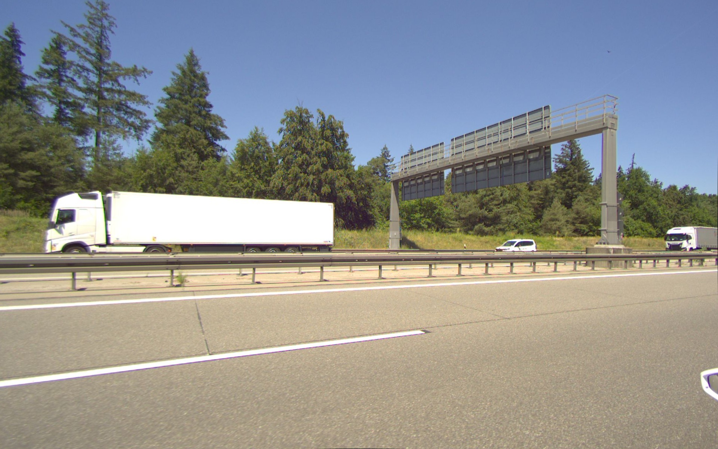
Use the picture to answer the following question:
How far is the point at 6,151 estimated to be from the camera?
3880 centimetres

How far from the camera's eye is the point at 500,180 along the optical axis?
26861 mm

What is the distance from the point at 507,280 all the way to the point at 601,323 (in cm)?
530

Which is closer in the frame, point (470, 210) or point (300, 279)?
point (300, 279)

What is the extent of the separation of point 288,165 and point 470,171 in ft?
90.0

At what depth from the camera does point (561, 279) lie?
1204 cm

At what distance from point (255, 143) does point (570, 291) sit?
4885cm

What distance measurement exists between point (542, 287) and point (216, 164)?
48.2m

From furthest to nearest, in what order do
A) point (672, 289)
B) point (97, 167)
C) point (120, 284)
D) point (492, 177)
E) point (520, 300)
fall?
point (97, 167)
point (492, 177)
point (672, 289)
point (120, 284)
point (520, 300)

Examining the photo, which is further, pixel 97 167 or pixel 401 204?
pixel 401 204

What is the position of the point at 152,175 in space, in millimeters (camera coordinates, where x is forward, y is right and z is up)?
(44434, -25209, 6021)

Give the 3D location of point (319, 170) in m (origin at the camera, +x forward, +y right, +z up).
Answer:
(46.61, -5.40, 6.90)

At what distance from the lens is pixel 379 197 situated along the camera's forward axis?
6971 centimetres

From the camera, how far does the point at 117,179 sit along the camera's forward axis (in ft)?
159

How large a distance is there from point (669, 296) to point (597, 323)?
15.8ft

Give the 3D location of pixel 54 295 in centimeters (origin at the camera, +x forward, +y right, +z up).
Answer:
(747, -623, -133)

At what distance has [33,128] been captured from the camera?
4124cm

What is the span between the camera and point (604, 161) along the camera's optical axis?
19481mm

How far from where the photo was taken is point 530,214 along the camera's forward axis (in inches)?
2847

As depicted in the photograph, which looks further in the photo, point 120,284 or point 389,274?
point 389,274

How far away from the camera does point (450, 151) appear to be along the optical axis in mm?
31468

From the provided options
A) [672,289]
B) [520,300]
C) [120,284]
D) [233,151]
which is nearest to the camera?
[520,300]

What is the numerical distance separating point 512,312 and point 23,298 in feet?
30.9
